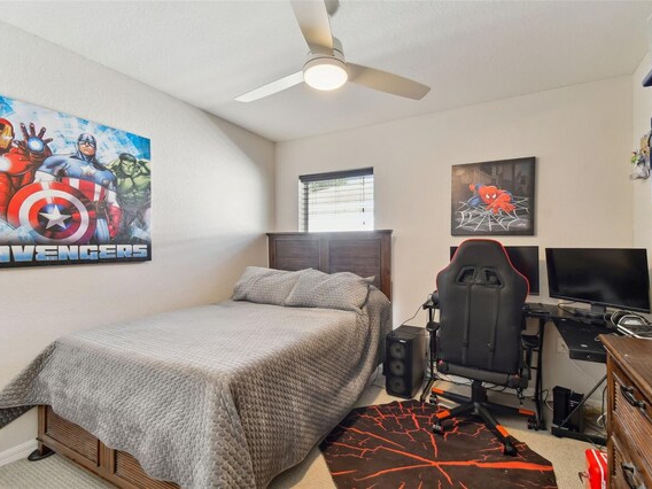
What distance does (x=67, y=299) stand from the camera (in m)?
2.23

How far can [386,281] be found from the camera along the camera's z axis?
128 inches

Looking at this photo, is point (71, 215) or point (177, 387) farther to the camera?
point (71, 215)

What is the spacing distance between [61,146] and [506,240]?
3.46 m

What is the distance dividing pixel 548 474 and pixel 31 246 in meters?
3.32

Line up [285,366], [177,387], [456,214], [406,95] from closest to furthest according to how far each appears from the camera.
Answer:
1. [177,387]
2. [285,366]
3. [406,95]
4. [456,214]

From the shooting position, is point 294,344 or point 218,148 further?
point 218,148

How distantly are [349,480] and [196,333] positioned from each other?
48.2 inches

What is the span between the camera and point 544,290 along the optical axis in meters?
2.59

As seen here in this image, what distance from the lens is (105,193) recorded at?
8.01 feet

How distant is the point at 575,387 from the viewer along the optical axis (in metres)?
2.49

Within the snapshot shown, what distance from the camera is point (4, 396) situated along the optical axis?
1953mm

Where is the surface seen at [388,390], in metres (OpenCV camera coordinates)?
(0.54, 1.24, 2.70)

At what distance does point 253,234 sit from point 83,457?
2421 mm

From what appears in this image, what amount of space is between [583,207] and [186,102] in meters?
3.54

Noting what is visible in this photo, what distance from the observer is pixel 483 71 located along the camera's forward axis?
7.71ft

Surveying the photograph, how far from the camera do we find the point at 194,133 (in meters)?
3.10

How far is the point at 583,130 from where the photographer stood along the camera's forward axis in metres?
2.46

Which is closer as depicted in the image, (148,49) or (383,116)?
(148,49)

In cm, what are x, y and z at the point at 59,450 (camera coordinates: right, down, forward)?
(-155, 120, 192)

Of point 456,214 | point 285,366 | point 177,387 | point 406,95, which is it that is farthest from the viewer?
point 456,214

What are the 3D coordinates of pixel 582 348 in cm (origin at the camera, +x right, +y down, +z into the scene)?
(129, 52, 156)

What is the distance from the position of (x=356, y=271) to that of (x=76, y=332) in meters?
2.34
